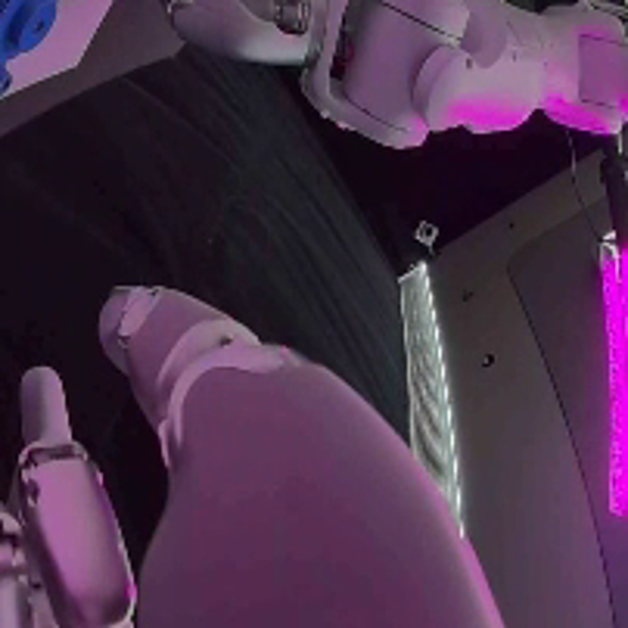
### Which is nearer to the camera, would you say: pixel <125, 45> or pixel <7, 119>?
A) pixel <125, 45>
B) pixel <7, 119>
B)

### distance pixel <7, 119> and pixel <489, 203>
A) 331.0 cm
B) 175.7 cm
A)

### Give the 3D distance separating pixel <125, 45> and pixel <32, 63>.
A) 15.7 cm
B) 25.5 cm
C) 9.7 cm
B)

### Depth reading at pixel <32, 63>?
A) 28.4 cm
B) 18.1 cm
A)

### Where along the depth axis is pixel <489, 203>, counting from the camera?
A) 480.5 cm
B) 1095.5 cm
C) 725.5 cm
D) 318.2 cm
D)

